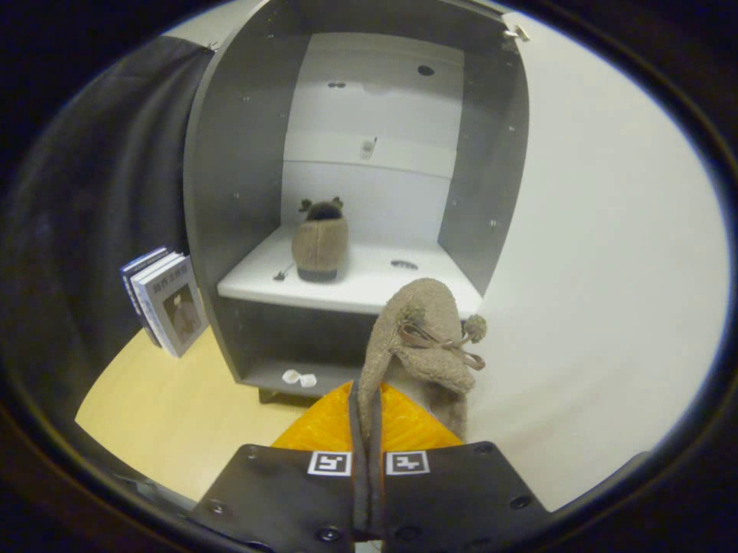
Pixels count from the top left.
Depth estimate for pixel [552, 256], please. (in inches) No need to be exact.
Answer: 7 inches
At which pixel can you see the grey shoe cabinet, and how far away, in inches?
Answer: [231, 191], 11 inches
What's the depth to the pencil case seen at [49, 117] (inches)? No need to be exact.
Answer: I'd need a view that shows the pencil case, and this one doesn't.
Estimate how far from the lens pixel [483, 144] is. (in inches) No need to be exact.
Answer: 13 inches
